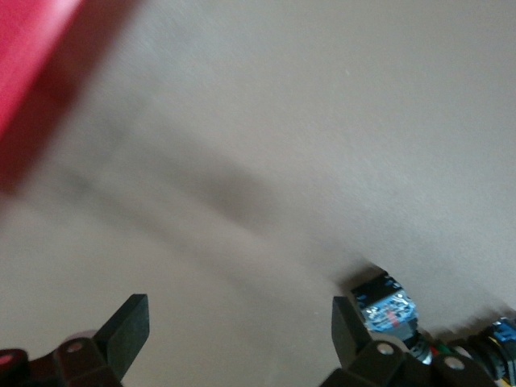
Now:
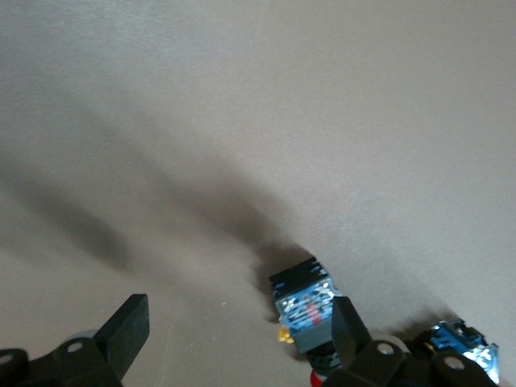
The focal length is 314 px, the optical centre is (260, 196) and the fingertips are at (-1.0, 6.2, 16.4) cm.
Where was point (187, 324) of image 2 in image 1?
[287, 330]
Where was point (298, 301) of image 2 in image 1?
[380, 309]
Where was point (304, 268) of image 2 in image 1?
[380, 282]
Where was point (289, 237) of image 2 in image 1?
[365, 258]
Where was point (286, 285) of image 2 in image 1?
[368, 298]
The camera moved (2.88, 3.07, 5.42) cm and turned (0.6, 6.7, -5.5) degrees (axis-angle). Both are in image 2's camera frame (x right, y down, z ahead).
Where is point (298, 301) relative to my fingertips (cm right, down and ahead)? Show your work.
Match in image 1: (380, 309)
Lens distortion: small
With the camera's turn undone = (380, 309) rotated by (-0.6, -6.7, 5.5) degrees = (329, 318)
Disparity in x = 329 − 298 = 31 px
Pixels from centre = 329 − 260 = 69 px
Depth = (focal length × move right − pixels from centre × move ahead) / disparity = (314 × 2.88 − 69 × 5.42) / 31 = (904.32 − 373.98) / 31 = 530.34 / 31 = 17.1 cm
Right of the camera = (x − centre x) × depth / focal length = (298 − 260) × 17.1 / 314 = 2.1 cm
Down from the camera = (y − centre y) × depth / focal length = (301 − 196) × 17.1 / 314 = 5.7 cm
Offset = (right, down, depth) − fingertips = (2.1, 5.7, 17.1) − (-1.0, 6.2, 16.4) = (3.1, -0.5, 0.7) cm
Is that point where the fingertips would close? maybe
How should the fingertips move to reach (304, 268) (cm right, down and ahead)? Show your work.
Match in image 1: (380, 282)
Lens distortion: small, but the shift is too small to rely on once the turn is undone
Depth by eye ≈ 18.6 cm
Right of the camera = (x − centre x) × depth / focal length = (304 − 260) × 18.6 / 314 = 2.6 cm
Down from the camera = (y − centre y) × depth / focal length = (268 − 196) × 18.6 / 314 = 4.3 cm
Offset = (right, down, depth) − fingertips = (2.6, 4.3, 18.6) − (-1.0, 6.2, 16.4) = (3.6, -1.9, 2.2) cm
Is that point where the fingertips would close? no
